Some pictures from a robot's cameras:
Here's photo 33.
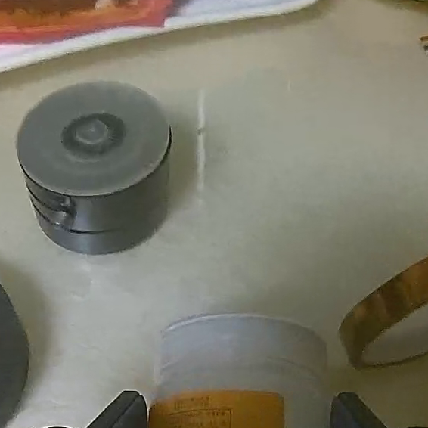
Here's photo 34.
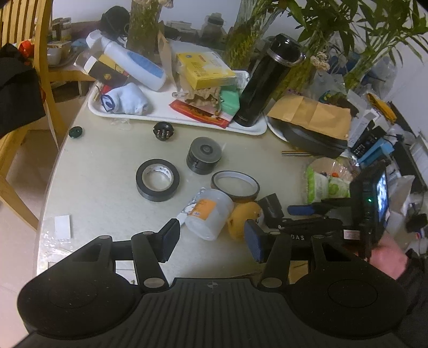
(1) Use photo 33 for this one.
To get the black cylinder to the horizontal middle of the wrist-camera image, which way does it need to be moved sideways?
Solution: Right.
